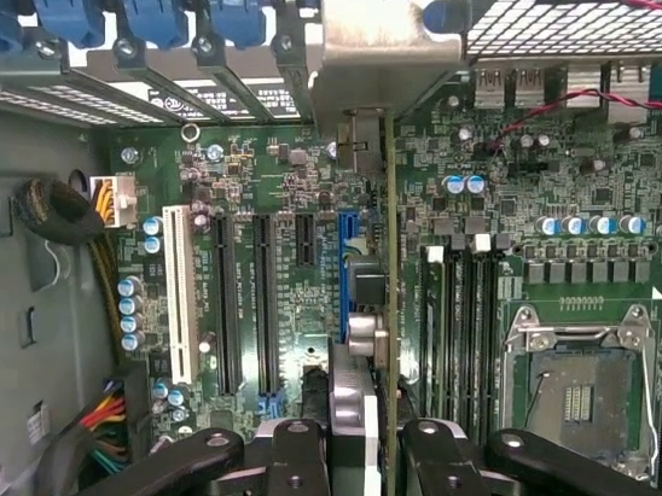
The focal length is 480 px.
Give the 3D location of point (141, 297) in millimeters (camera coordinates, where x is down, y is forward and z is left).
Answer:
(25, 236, 94)

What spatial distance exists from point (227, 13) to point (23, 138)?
0.383ft

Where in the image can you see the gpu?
(366, 328)

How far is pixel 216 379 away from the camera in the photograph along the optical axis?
24.1 centimetres

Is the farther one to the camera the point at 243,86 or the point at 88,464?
the point at 88,464

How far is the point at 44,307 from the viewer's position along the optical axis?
19.0 cm

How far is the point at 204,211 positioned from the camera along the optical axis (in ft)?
0.743

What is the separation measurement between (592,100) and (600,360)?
0.418ft

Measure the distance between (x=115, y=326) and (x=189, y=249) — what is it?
5.6 cm

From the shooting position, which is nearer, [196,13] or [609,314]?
[196,13]

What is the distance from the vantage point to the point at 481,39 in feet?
0.546

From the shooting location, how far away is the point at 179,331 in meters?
0.227

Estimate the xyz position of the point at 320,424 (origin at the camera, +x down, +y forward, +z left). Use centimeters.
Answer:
(4.2, 11.3, 0.2)

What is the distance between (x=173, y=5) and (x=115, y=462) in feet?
0.660

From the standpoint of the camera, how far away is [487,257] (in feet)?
0.742

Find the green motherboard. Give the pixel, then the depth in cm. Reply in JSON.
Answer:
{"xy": [267, 187], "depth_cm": 23.0}

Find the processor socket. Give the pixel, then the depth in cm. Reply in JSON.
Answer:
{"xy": [575, 385], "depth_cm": 24.1}

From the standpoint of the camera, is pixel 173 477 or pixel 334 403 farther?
pixel 334 403

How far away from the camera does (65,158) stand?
205 mm

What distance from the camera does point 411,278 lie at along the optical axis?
0.235 m
